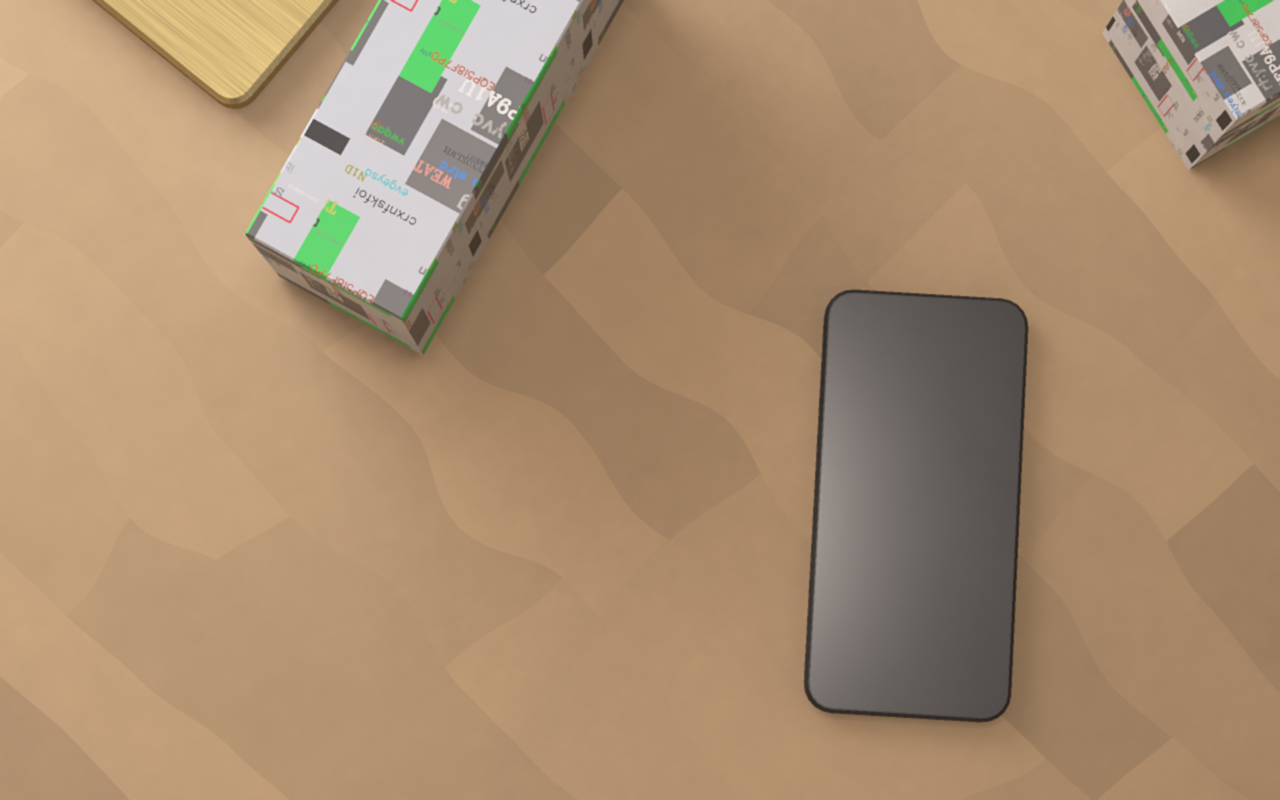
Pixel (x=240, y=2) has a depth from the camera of one hundred eleven centimetres.
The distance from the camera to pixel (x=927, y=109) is one hundred eleven centimetres.
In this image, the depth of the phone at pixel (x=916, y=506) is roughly one hundred nine centimetres.
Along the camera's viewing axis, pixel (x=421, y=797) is one hundred eight centimetres out.
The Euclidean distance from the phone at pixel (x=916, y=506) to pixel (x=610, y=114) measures nineteen centimetres.
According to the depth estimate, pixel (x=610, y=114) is one hundred eleven centimetres from the camera.
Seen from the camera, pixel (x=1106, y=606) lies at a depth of one hundred nine centimetres.
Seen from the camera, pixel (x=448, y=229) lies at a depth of one hundred one centimetres.
